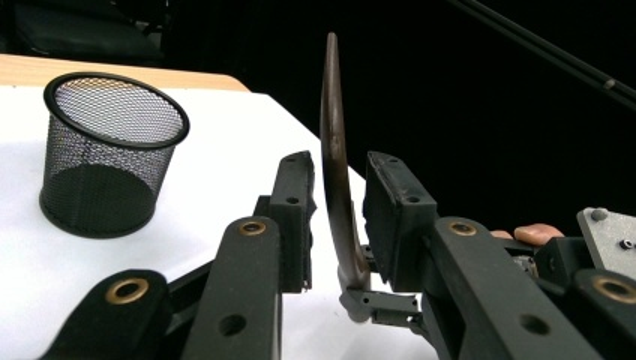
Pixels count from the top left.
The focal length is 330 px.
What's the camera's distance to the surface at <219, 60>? 1.482 metres.
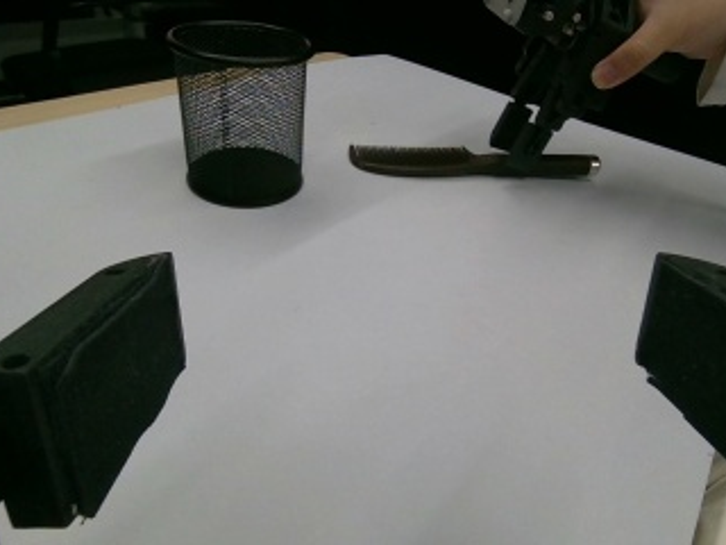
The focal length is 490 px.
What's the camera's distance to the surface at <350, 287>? 0.286 metres.
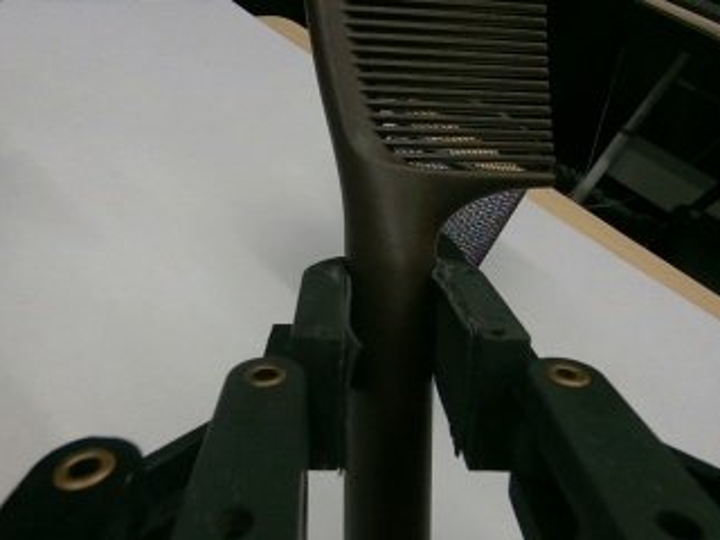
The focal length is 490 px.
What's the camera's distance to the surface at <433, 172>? 0.085 metres.
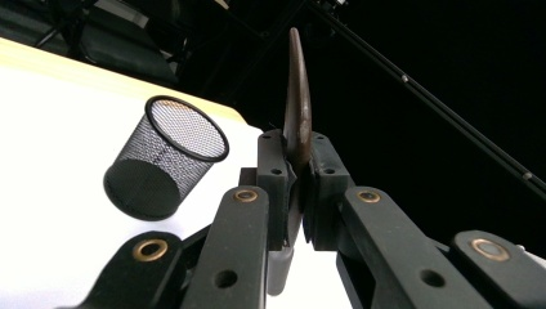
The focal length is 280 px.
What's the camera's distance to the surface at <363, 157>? 1.208 metres.
